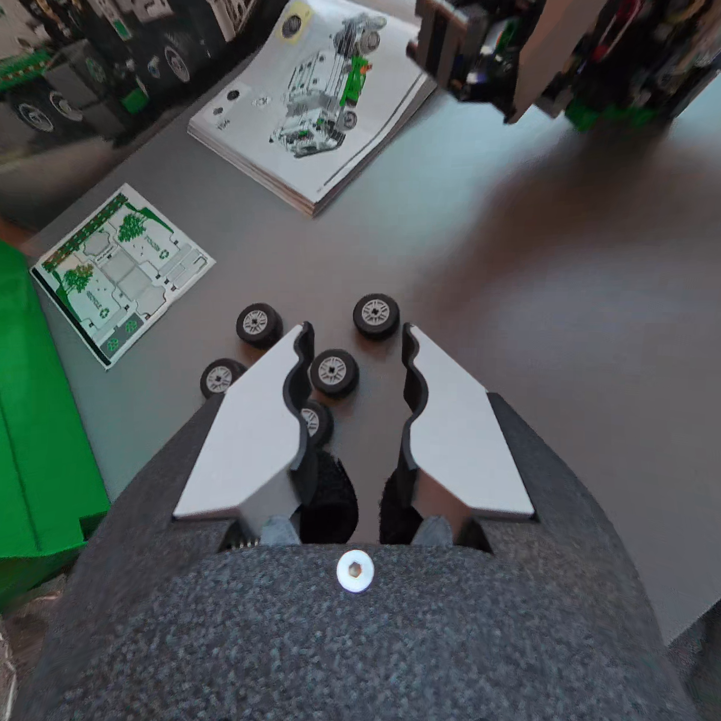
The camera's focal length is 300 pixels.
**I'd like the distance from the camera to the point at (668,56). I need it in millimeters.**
148 mm

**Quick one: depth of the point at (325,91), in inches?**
10.5 in

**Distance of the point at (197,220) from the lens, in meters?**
0.259 m

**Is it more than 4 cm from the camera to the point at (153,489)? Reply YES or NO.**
YES

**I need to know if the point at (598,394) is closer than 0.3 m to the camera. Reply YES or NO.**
YES

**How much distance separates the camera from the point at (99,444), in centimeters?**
21.6 cm

